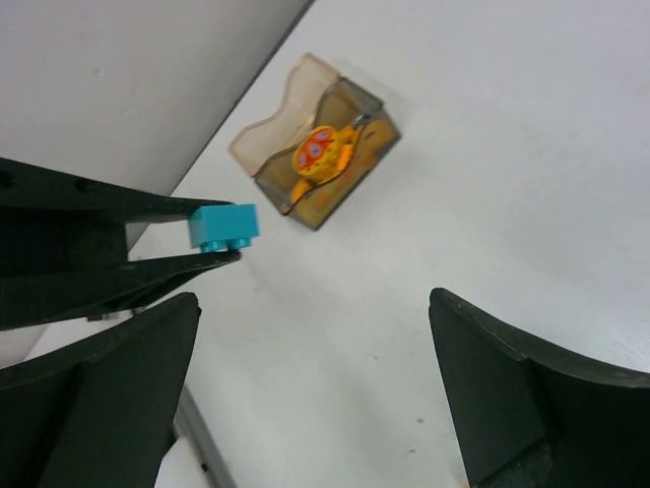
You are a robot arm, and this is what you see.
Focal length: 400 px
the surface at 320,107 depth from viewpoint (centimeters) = 46.6
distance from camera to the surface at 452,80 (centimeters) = 45.1
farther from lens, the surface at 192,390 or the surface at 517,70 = surface at 192,390
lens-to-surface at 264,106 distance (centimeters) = 62.0
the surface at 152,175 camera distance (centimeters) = 73.5
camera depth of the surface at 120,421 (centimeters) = 9.3
